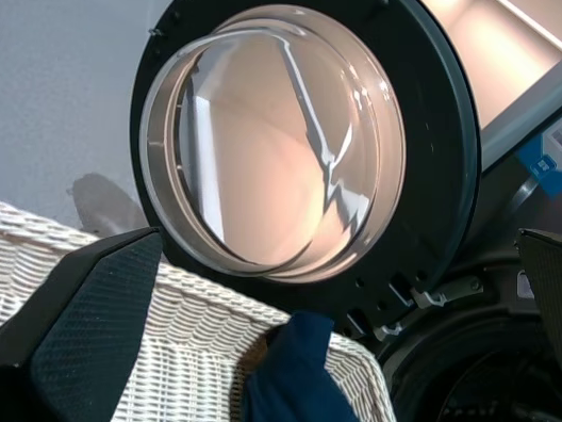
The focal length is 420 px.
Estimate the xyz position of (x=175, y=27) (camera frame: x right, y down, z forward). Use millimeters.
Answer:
(-120, -209, 471)

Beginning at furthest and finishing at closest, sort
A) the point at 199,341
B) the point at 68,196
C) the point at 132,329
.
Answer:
1. the point at 68,196
2. the point at 199,341
3. the point at 132,329

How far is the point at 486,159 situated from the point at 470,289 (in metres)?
0.126

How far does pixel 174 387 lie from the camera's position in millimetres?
315

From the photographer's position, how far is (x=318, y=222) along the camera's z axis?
1.295 feet

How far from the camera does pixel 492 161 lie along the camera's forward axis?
39.0 cm

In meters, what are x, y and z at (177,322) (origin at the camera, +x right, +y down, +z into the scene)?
(-0.076, 0.082, 0.311)

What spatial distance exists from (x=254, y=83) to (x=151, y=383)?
277mm

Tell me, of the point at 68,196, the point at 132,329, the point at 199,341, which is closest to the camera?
the point at 132,329

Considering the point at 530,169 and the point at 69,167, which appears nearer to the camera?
the point at 530,169

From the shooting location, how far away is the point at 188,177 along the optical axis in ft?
1.485

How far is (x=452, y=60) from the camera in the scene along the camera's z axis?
341mm

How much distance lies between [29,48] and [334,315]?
34.16 inches

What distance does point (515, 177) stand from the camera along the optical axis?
0.377 m

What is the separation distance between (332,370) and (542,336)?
187 millimetres

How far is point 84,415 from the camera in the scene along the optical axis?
3.02 inches

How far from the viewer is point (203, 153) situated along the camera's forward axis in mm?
441

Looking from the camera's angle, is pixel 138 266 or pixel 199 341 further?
pixel 199 341

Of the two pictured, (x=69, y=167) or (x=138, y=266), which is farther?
(x=69, y=167)

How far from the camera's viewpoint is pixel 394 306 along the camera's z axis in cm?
40.8

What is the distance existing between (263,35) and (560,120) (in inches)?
10.97

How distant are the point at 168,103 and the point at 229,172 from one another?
96 mm

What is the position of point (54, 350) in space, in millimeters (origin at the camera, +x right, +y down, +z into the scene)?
(-37, 23, 69)
